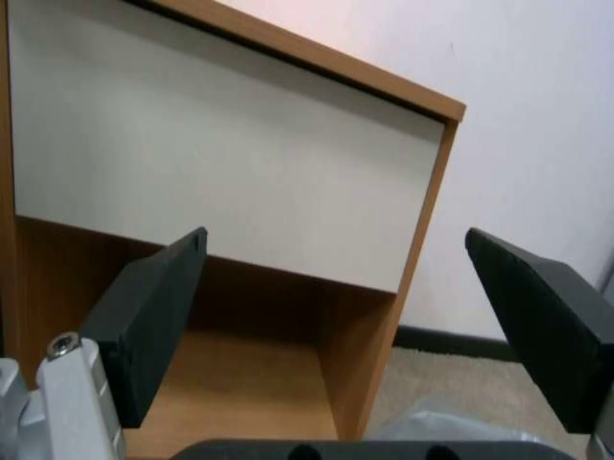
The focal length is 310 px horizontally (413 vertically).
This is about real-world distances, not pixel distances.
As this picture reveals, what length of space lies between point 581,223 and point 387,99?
84.3 centimetres

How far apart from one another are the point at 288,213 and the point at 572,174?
0.822m

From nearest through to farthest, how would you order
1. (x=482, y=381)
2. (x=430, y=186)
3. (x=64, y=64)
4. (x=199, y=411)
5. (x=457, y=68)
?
1. (x=64, y=64)
2. (x=430, y=186)
3. (x=199, y=411)
4. (x=457, y=68)
5. (x=482, y=381)

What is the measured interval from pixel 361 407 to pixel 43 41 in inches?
16.30

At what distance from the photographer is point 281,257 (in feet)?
1.027

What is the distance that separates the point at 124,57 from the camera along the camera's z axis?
237 millimetres

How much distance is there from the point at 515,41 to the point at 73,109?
76.2 centimetres

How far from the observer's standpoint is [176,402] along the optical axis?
423 millimetres

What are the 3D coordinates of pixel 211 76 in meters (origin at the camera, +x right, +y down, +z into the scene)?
(-0.077, -0.092, 0.251)

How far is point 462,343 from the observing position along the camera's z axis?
0.856 meters

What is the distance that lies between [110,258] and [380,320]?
418mm

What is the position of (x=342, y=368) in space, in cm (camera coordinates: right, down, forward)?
(5.2, 15.6, 46.6)

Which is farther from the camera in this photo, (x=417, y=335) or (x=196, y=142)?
(x=417, y=335)

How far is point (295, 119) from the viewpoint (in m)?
0.272

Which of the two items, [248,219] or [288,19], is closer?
[248,219]

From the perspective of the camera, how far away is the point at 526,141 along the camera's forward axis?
0.711 metres

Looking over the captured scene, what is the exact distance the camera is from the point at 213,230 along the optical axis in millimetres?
293

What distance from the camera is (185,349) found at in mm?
500

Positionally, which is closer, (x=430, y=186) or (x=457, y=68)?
(x=430, y=186)

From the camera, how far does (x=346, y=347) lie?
461 mm

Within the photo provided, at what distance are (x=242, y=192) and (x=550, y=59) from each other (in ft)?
2.420

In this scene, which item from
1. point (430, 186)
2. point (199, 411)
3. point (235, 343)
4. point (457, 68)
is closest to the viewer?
point (430, 186)

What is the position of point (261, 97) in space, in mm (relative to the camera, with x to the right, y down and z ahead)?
(-39, -83, 262)
